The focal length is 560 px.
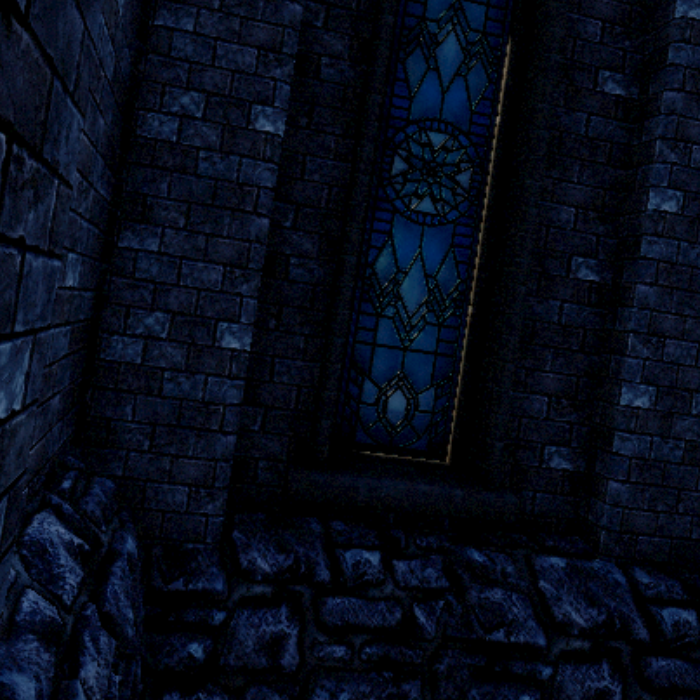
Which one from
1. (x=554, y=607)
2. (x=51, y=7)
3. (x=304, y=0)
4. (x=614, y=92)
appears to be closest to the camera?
(x=51, y=7)

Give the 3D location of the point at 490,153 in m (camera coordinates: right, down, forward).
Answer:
(1.14, -1.65, 4.70)

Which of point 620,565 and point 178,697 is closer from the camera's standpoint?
point 178,697

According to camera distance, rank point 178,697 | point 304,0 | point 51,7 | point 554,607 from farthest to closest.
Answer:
point 554,607
point 304,0
point 178,697
point 51,7

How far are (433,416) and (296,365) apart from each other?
1318 millimetres

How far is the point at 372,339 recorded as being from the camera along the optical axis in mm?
4568

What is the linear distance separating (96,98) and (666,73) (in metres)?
4.22

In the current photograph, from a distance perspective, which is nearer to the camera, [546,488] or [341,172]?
[341,172]

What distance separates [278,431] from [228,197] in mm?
1729

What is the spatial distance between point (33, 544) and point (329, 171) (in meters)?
3.02

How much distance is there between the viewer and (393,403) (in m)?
4.67

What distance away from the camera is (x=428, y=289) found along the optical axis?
4.66 m

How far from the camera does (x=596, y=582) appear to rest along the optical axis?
4.48 meters

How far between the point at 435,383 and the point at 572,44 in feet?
9.53

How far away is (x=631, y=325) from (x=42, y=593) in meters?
4.25

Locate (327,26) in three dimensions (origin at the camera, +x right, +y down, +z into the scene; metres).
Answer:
(-0.18, -2.41, 3.93)

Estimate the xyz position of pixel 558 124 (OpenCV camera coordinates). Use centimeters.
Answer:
(161, -181, 452)

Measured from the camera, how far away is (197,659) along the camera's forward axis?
3.48 metres

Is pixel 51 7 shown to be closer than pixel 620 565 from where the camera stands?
Yes

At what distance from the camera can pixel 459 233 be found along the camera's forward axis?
4.69 metres

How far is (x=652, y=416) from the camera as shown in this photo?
4630mm

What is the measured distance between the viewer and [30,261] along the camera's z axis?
1090 mm

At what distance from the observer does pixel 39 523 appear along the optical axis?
8.17 feet
